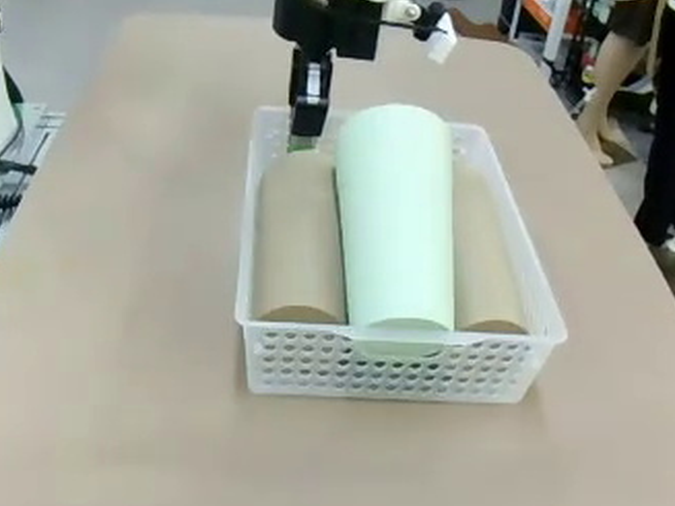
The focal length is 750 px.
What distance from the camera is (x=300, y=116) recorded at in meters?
0.595

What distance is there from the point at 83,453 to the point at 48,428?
32mm

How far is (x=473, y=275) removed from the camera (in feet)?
1.651

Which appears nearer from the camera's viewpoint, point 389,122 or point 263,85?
point 389,122

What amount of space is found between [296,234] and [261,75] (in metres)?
0.432

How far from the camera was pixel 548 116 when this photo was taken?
2.898ft

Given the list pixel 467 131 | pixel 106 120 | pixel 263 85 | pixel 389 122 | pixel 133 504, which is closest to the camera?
pixel 133 504

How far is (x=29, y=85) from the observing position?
8.200 ft

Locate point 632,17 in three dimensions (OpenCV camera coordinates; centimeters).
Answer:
(92.2, -75.5, 216.4)

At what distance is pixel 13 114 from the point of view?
0.950m

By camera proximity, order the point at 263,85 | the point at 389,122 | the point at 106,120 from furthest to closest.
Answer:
the point at 263,85 > the point at 106,120 > the point at 389,122

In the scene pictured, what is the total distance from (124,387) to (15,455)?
0.291ft

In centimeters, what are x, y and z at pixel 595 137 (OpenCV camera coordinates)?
(93.7, -43.3, 260.8)

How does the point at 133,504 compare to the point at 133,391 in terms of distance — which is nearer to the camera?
the point at 133,504

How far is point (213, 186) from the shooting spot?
67.8 centimetres

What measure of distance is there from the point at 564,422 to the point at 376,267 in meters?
0.180

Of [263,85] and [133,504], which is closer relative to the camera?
[133,504]

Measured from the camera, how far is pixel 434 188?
0.479 metres

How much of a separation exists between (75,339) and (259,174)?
0.652 ft

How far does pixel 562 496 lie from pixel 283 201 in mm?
277

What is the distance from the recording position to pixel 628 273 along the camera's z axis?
2.130 ft

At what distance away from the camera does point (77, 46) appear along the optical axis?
9.137 feet

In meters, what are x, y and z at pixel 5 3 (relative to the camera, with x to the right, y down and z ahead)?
(-1.543, -1.202, 3.159)
